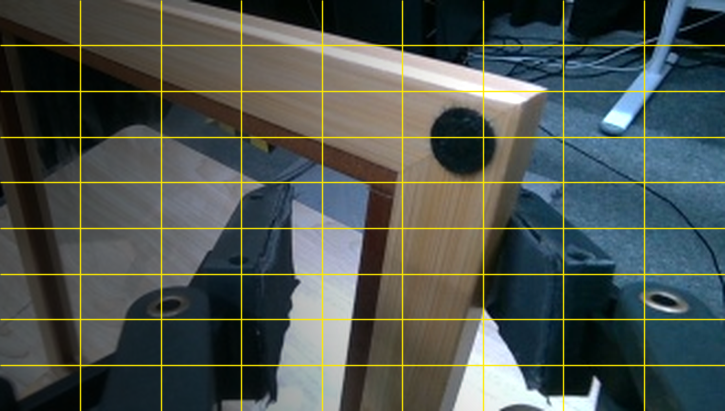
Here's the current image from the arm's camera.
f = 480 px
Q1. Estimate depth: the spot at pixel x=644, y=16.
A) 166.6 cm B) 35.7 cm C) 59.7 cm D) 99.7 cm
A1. A)

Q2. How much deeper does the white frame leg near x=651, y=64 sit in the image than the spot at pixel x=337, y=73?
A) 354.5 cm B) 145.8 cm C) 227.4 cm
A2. B)

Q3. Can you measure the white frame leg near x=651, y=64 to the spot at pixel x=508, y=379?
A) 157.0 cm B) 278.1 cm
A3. A)

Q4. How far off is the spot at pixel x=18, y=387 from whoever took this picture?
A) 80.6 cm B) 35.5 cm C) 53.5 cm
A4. B)

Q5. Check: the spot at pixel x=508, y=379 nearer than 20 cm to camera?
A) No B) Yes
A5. A)

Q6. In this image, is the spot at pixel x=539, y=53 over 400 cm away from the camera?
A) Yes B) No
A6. B)

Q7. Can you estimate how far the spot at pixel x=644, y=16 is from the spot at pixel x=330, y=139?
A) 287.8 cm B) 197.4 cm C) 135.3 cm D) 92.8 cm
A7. B)

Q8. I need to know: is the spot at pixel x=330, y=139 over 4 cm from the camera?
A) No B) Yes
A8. B)

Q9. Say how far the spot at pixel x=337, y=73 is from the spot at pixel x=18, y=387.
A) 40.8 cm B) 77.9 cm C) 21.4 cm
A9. A)

